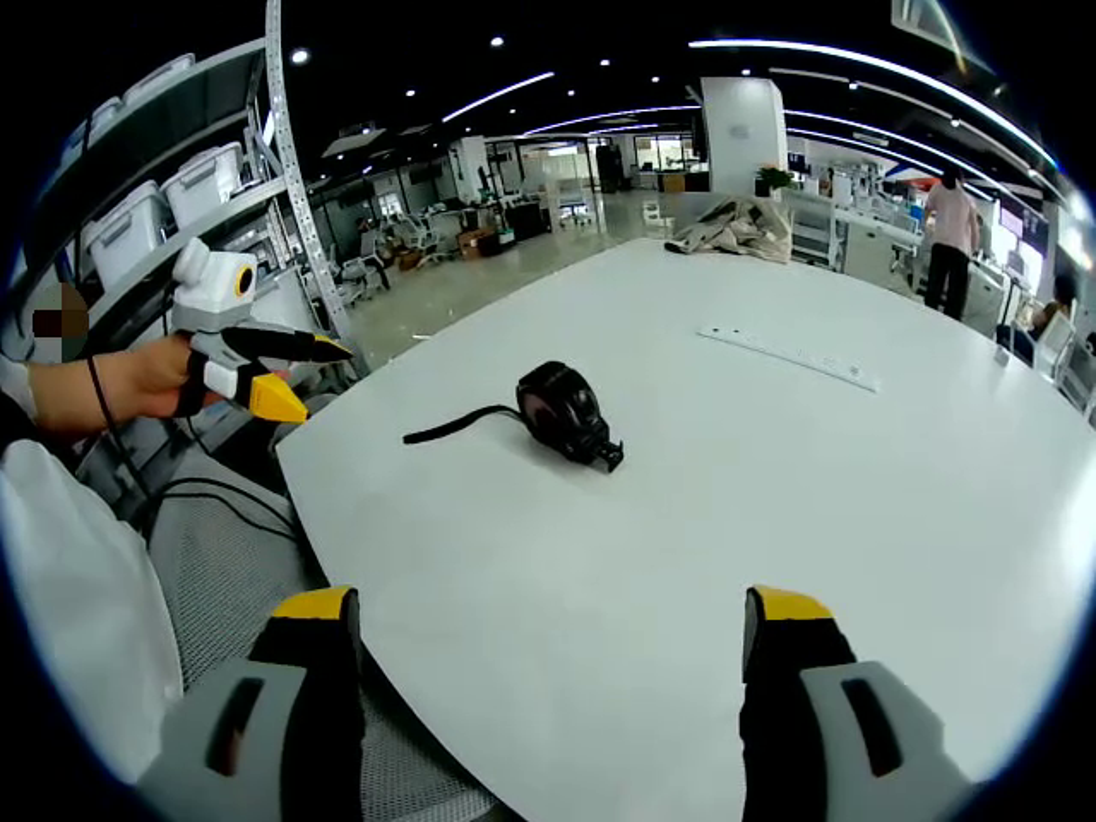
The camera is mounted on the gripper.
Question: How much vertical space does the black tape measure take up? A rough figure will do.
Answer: In this pose, the height of the black tape measure is 0.08 m.

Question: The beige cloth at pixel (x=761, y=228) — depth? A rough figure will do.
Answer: The beige cloth at pixel (x=761, y=228) is at a depth of 0.87 m.

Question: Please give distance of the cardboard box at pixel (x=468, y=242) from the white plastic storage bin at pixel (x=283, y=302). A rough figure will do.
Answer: A string stretched from the cardboard box at pixel (x=468, y=242) to the white plastic storage bin at pixel (x=283, y=302) would measure 3.84 m.

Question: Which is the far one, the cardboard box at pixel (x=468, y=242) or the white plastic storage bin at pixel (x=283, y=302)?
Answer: In terms of distance to the camera, between the cardboard box at pixel (x=468, y=242) and the white plastic storage bin at pixel (x=283, y=302) the larger belongs to the cardboard box.

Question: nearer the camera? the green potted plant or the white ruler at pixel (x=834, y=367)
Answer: Comparing how far the green potted plant and the white ruler at pixel (x=834, y=367) are from the camera, the nearer is the white ruler.

